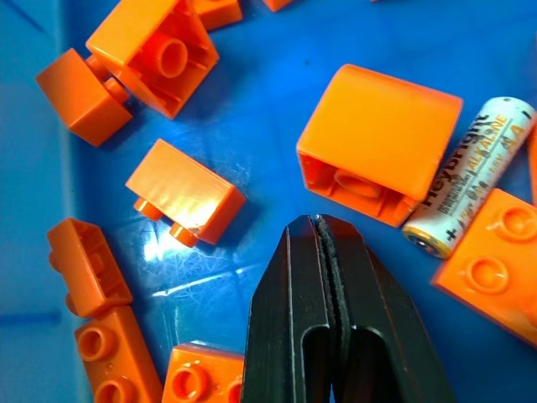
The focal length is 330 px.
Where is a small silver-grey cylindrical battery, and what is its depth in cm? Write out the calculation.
Pixel: (470, 185)
Endpoints: (422, 247), (520, 99)
Apparent span = sqrt((520 - 422)^2 + (247 - 99)^2) = 178 px
Physical span: about 5.4 cm
Distance from the camera = focal length * physical span / apparent span = 330 * 5.4 / 178 = 10.0 cm
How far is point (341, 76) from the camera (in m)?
0.088
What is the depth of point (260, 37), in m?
0.131
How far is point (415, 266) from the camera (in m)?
0.101
